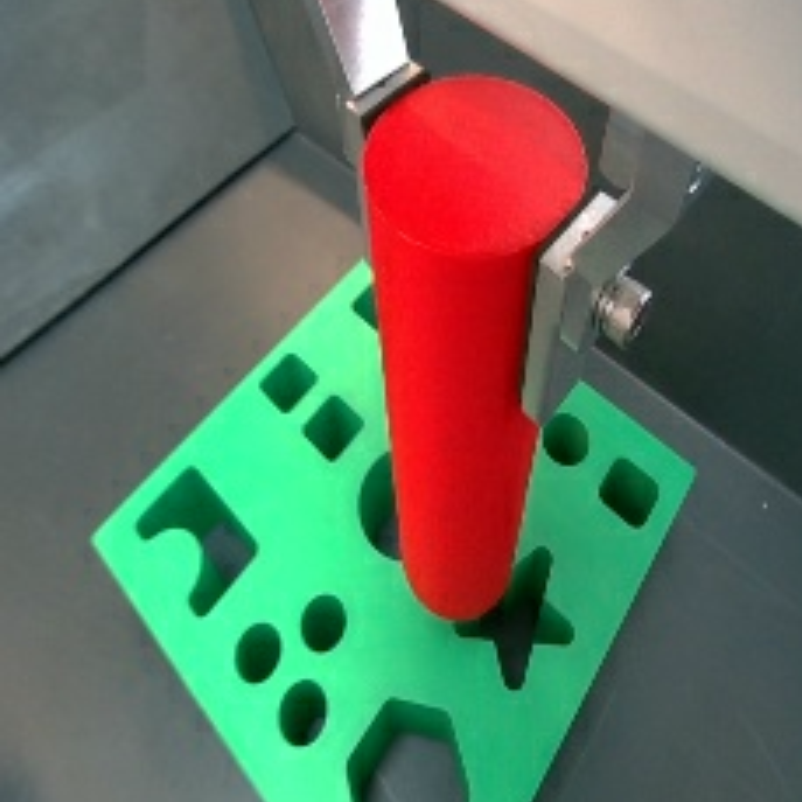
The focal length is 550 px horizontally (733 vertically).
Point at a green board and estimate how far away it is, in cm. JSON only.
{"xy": [337, 618], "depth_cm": 28.0}
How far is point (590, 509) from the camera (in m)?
0.284
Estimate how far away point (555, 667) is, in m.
0.249
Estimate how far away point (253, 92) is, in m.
0.495
